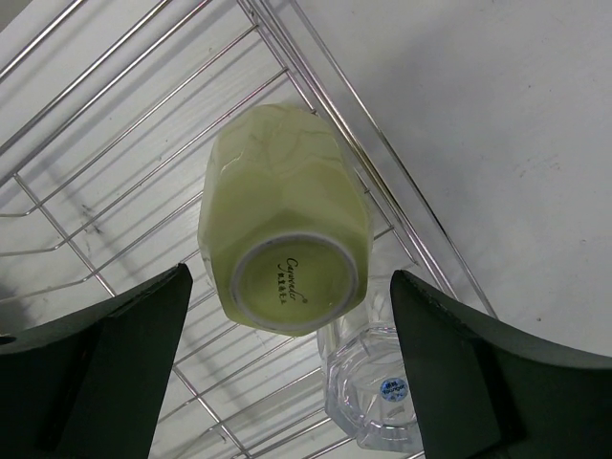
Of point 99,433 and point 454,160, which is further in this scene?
point 454,160

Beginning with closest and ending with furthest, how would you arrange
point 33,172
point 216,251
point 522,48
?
point 216,251, point 522,48, point 33,172

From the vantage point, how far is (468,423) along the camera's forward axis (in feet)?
0.263

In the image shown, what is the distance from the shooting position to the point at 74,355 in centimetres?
7.7

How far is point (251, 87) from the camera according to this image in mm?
253

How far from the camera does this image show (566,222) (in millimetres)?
257

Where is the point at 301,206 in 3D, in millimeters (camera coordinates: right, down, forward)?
(-1, -9, 131)

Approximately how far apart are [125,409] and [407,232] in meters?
0.214

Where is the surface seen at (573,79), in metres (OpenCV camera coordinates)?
(0.170, -0.096, 0.234)

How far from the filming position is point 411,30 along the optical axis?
9.26 inches

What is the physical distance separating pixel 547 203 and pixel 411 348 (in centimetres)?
19.5

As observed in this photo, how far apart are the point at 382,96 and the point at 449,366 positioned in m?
0.200

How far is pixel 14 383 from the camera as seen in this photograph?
0.061 metres

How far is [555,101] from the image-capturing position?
238 millimetres

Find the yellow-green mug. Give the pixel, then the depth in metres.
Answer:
[287, 229], 0.129 metres

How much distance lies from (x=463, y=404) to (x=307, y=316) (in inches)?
2.99

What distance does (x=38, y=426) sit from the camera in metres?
0.068

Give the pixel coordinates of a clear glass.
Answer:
(378,387)

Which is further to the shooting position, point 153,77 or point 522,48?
point 153,77
